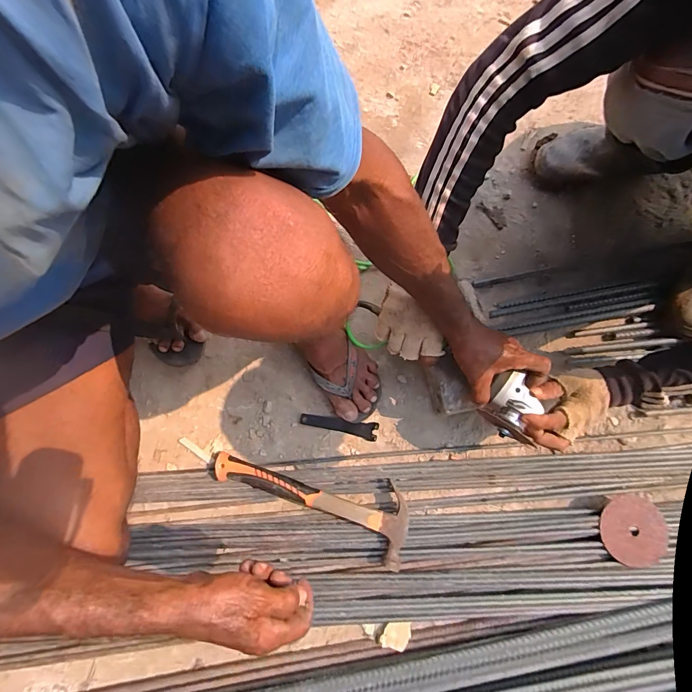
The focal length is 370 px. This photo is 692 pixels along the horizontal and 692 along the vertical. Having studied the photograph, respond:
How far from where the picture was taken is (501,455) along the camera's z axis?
64.6 cm

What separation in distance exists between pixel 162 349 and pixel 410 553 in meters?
0.555

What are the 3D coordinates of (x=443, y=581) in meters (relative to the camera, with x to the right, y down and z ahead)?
(0.152, 0.368, 0.582)

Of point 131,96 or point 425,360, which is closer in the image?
point 131,96

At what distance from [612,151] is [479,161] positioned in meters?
0.447

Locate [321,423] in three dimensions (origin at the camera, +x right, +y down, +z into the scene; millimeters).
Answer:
(-45, 139, 666)

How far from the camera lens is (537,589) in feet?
1.900

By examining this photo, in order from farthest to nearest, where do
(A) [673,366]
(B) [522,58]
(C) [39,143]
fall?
(A) [673,366], (B) [522,58], (C) [39,143]

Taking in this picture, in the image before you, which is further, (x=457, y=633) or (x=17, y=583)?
(x=457, y=633)

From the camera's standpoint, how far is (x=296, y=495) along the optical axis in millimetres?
610

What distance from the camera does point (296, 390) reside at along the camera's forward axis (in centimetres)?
67.8

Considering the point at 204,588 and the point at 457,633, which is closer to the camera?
the point at 204,588

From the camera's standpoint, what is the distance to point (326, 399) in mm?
673

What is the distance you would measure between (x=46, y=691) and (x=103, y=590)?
23.03 inches

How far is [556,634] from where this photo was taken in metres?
0.557

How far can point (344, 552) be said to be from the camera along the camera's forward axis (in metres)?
0.608

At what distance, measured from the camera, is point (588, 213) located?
0.728 meters

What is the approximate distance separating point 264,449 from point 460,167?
531 mm

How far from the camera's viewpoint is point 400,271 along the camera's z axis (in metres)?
0.416

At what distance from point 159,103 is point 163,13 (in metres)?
0.036

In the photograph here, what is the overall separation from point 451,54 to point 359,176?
0.775m

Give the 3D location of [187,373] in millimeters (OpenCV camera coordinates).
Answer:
(-298, 52, 702)

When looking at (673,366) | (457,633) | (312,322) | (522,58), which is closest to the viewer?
(312,322)
